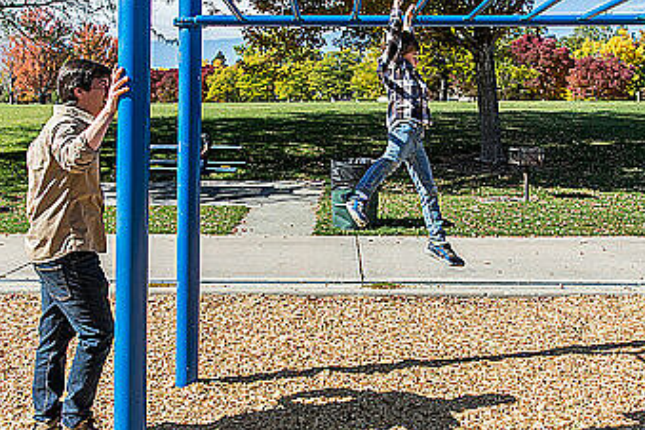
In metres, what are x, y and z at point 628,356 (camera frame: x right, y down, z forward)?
(1.96, 0.91, 5.87)

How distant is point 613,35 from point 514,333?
172 ft

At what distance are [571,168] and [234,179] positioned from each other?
21.5 feet

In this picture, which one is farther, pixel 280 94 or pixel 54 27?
pixel 280 94

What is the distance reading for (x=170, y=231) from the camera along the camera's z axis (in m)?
12.3

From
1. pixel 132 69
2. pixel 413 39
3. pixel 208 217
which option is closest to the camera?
pixel 132 69

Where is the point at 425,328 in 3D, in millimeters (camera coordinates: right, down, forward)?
(744, 818, 6734)

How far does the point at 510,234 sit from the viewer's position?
1147 centimetres

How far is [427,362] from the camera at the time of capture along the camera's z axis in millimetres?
5804

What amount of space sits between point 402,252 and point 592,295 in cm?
251

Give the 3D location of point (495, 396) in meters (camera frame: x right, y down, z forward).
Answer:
(0.95, 1.00, 5.07)

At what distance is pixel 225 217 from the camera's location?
13.1 m

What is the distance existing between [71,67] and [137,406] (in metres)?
1.43

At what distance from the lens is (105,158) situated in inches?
873

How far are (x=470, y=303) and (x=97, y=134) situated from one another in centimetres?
456

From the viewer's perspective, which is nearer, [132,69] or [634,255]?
[132,69]

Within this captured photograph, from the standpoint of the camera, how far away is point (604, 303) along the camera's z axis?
7.51m

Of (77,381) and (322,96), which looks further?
(322,96)

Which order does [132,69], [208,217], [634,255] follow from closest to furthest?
[132,69] < [634,255] < [208,217]

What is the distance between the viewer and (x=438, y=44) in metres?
18.0

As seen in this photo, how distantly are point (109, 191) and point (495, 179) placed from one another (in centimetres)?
691

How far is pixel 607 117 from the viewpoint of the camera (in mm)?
28068

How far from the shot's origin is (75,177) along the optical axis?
3928mm
